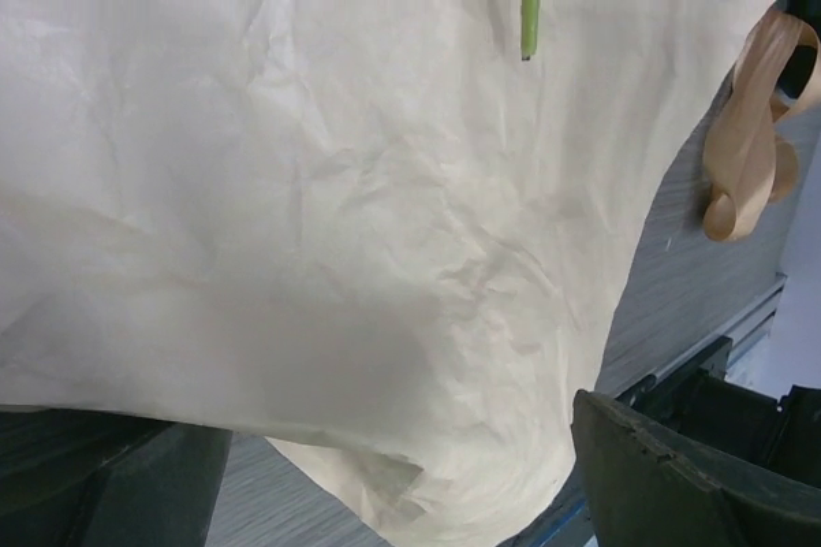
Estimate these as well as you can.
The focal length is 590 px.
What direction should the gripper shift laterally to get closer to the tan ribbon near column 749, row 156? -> right
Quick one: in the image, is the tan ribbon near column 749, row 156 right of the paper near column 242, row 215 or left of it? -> right
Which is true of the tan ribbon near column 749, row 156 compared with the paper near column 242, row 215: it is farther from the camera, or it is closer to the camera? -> farther
